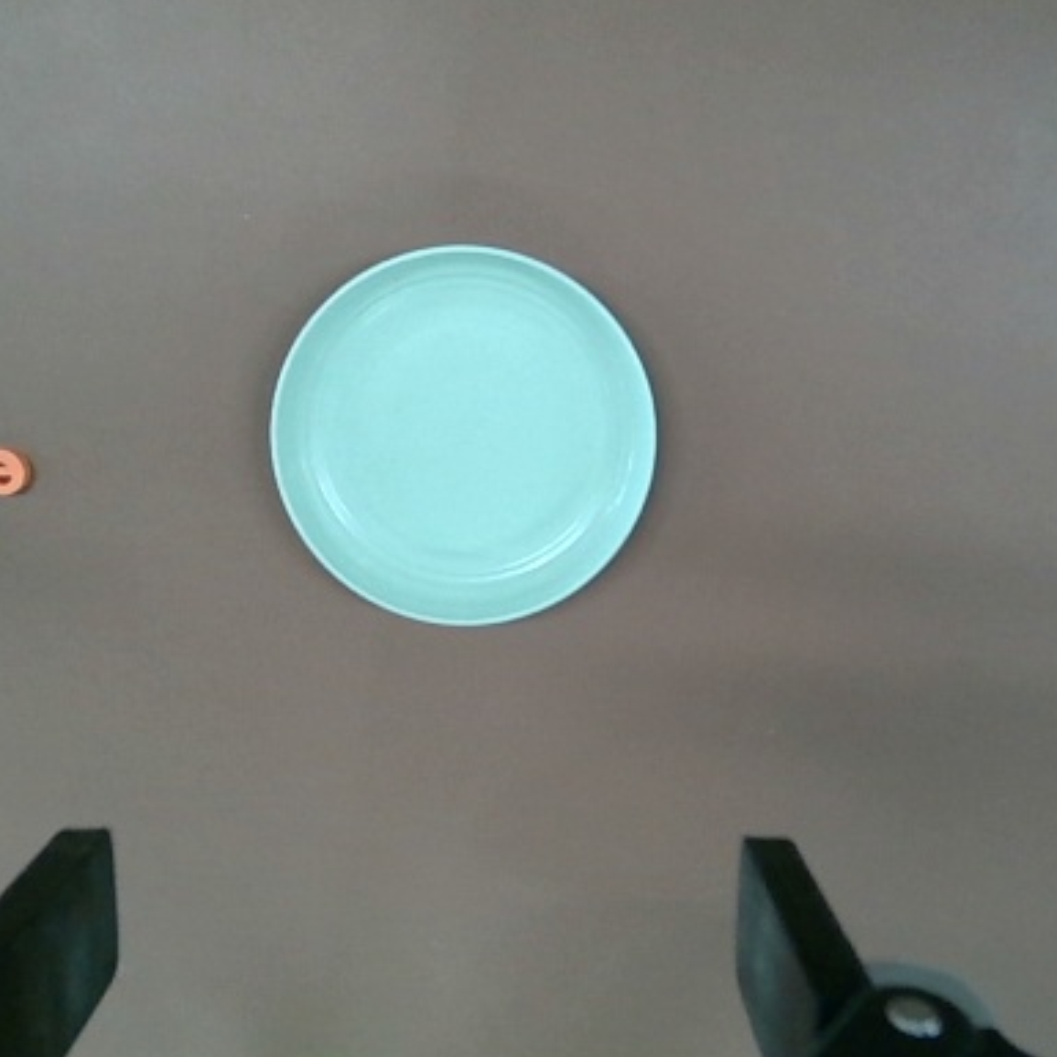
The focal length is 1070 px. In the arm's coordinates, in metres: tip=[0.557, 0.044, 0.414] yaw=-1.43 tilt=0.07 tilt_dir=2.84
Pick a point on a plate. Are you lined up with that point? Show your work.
Plate: pixel (465, 426)
Spot straight below the gripper: (500, 448)
Error right in the image ≈ -0.020 m
Error up in the image ≈ 0.012 m
Image right, in the arm's axes = (cos(yaw), sin(yaw)) = (cos(-1.43), sin(-1.43)) = (0.140, -0.990)
Image up, in the arm's axes = (-sin(yaw), cos(yaw)) = (0.990, 0.140)
Move = error right × image right + error up × image up = -0.020 × (0.140, -0.990) + 0.012 × (0.990, 0.140) = (0.009, 0.021) m
New position = tip + move = (0.557, 0.044) + (0.009, 0.021) = (0.566, 0.065) m
Length of the move = √(0.009² + 0.021²) = 0.023 m
Lined up (within 0.02 m)? 0.023 ≥ 0.02, so no
